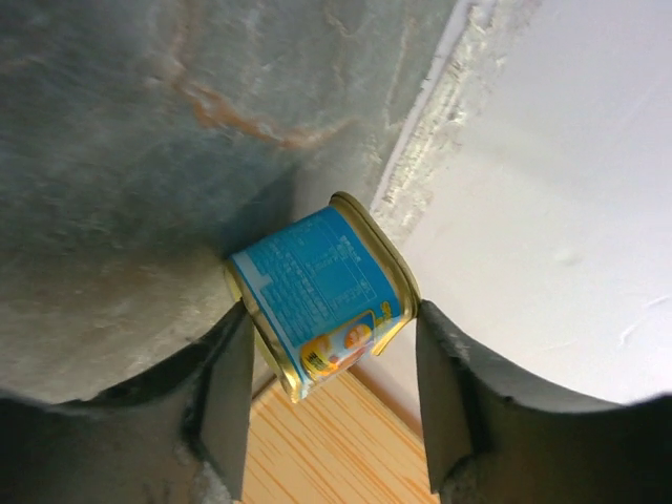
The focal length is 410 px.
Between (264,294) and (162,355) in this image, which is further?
(162,355)

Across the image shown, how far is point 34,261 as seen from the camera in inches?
3.05

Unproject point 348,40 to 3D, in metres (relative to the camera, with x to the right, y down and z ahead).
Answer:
(0.001, -0.057, 0.109)

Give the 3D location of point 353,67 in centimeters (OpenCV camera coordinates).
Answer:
(0.3, -5.5, 12.1)

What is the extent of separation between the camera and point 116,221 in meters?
0.088

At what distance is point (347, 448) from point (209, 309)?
35.5 cm

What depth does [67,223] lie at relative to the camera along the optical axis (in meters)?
0.077

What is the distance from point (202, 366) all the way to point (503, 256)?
180mm

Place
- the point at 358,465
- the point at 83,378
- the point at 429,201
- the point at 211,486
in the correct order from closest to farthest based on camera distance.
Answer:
1. the point at 211,486
2. the point at 83,378
3. the point at 429,201
4. the point at 358,465

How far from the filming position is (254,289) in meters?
0.128

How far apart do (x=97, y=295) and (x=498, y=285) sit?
0.203 metres

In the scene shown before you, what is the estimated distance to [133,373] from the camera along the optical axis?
0.500ft

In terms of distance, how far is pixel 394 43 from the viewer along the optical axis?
131mm

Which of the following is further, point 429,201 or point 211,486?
point 429,201

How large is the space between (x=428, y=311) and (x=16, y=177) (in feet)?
0.330

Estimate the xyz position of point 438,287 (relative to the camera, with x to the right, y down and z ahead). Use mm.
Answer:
(65, 24, 277)

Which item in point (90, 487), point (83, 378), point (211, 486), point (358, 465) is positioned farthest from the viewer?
point (358, 465)

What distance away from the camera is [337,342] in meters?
0.124

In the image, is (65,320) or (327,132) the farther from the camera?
(327,132)

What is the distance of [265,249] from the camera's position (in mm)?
136

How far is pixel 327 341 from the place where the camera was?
0.123m

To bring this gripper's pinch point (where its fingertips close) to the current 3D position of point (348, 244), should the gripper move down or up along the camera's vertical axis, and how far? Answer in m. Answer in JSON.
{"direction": "up", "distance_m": 0.022}

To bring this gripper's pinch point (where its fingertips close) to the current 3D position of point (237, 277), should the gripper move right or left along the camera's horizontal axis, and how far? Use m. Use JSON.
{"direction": "left", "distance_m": 0.031}

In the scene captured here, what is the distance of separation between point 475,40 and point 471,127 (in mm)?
38

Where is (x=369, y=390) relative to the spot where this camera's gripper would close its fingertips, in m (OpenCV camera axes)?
(0.035, 0.150, 0.351)

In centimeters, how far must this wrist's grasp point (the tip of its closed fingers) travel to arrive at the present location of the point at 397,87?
8.7

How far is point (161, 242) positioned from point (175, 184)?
0.020 metres
